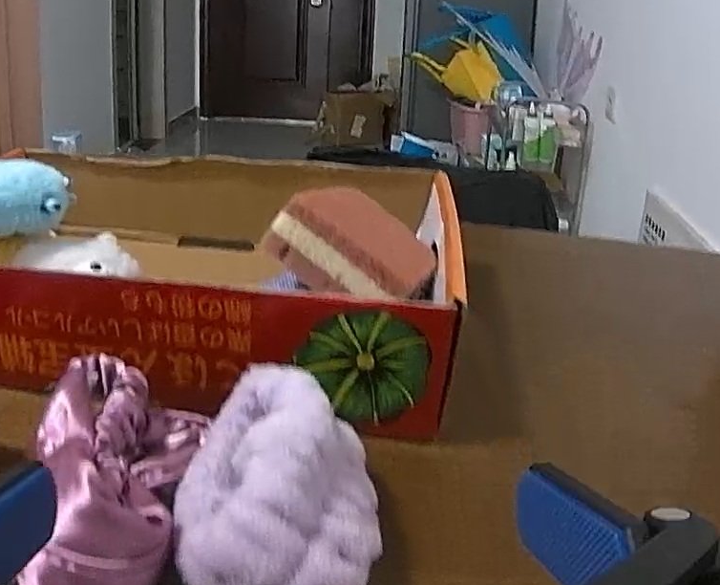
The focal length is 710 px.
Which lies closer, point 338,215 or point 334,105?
point 338,215

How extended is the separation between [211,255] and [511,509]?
0.312m

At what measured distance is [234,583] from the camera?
19.1 cm

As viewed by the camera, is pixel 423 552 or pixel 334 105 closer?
pixel 423 552

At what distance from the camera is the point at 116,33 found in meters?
3.389

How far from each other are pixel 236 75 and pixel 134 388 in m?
4.727

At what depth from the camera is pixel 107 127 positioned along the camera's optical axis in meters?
3.386

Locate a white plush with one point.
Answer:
(88, 256)

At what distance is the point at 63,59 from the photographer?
2775 mm

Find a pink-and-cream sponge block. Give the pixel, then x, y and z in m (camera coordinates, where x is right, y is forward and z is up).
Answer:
(349,254), at (-0.005, 0.328, 0.017)

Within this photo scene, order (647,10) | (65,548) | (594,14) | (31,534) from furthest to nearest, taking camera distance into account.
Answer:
(594,14), (647,10), (65,548), (31,534)

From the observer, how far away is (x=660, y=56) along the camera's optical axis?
141.8 cm

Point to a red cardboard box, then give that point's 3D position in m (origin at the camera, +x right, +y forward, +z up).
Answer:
(135, 347), at (-0.101, 0.310, -0.025)

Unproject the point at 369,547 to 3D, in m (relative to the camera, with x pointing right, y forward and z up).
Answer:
(0.004, 0.213, -0.079)

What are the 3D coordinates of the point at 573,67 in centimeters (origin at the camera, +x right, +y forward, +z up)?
(69.7, 214.3, 71.9)

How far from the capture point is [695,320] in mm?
472

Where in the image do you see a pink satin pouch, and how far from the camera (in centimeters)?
[101,500], 19.2 centimeters

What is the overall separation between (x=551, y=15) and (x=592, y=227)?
104.3 centimetres

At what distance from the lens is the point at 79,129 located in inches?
120.53

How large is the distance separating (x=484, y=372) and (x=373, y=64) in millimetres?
4536

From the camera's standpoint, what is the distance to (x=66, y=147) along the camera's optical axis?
110.83 inches
